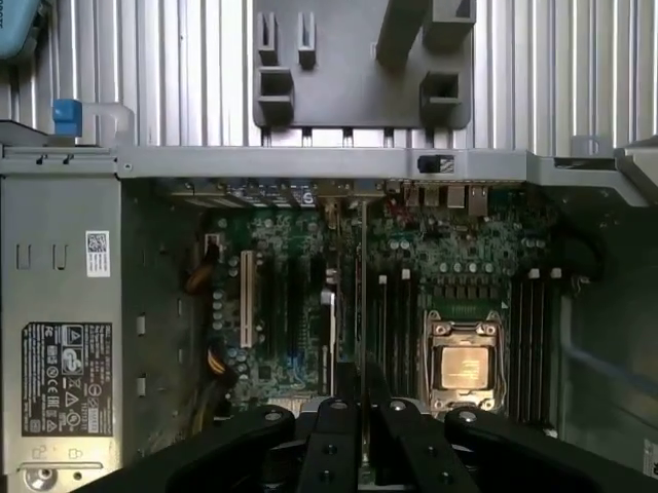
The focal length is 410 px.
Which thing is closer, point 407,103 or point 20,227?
point 20,227

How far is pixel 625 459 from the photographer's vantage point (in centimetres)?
29.1

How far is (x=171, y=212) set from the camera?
0.959 ft

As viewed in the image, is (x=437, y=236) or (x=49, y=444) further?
(x=437, y=236)

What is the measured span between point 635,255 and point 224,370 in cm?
31.7

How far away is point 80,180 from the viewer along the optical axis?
0.220m

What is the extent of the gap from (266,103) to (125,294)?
20.3 cm

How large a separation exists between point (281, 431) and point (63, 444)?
0.650ft

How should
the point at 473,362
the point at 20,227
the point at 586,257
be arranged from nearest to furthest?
the point at 20,227
the point at 586,257
the point at 473,362

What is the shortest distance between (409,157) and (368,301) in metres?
0.177

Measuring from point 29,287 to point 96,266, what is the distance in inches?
1.52

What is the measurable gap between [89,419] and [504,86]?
0.430 metres

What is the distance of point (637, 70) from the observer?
0.393 metres

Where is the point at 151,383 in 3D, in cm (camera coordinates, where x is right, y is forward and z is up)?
(-11.5, 26.2, -8.7)

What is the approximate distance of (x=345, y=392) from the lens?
0.398ft

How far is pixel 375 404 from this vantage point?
0.368ft

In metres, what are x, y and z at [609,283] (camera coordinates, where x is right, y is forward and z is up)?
(0.219, 0.312, -0.026)

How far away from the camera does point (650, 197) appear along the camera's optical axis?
0.234 metres

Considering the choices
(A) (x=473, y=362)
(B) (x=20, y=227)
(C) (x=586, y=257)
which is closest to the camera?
(B) (x=20, y=227)

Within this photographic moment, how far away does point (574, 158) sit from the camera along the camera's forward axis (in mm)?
237

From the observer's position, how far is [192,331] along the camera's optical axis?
0.341m

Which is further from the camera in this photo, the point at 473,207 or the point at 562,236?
the point at 562,236

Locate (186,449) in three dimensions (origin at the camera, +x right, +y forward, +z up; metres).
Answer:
(-0.030, 0.084, -0.042)
